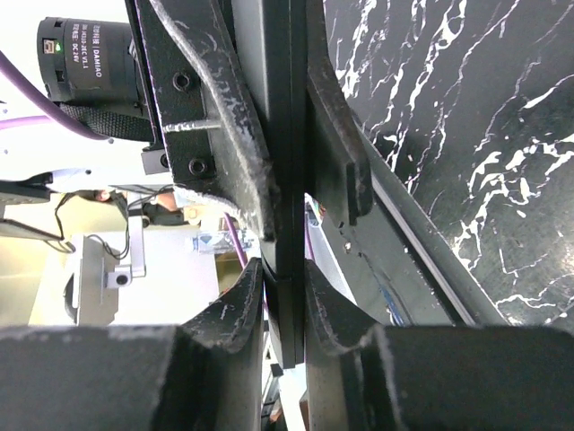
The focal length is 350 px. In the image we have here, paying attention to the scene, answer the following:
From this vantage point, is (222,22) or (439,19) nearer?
(222,22)

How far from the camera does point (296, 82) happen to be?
0.237 ft

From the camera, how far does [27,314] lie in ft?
7.728

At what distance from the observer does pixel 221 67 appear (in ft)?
0.272

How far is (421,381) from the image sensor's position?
3.1 centimetres

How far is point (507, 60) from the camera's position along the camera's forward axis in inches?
9.25

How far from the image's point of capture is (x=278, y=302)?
0.114m

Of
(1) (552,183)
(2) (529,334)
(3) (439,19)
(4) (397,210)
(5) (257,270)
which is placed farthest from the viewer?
(4) (397,210)

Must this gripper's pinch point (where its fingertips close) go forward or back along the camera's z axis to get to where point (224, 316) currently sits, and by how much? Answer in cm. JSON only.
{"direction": "back", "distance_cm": 6.5}

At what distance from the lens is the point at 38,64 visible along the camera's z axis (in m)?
0.179

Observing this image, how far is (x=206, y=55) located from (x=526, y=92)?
0.224 m

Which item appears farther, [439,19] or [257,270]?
[439,19]

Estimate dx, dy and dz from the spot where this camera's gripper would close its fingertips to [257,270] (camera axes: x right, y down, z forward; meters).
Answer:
(-0.010, -0.001, -0.026)

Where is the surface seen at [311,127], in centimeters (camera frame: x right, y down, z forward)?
(0.5, -2.1, 8.0)

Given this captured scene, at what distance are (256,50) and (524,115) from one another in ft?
0.731

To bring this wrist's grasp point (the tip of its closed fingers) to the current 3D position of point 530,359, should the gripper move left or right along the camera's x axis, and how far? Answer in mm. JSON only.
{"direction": "right", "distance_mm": 24}

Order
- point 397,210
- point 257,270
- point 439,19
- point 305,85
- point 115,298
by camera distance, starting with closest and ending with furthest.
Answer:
point 305,85, point 257,270, point 439,19, point 397,210, point 115,298

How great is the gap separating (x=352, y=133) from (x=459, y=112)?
243 millimetres

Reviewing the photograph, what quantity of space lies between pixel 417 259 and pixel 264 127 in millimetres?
290

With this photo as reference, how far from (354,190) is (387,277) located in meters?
0.322

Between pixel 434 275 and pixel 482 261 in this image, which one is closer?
pixel 482 261

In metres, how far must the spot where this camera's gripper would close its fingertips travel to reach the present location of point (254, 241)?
0.755

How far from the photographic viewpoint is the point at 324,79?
82 millimetres

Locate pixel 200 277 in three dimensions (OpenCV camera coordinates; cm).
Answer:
(-62.2, 39.8, 242.6)

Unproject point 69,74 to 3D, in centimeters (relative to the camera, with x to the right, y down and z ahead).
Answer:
(-11.5, -7.5, 18.1)

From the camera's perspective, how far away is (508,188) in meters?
0.237

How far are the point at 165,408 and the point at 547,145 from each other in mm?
254
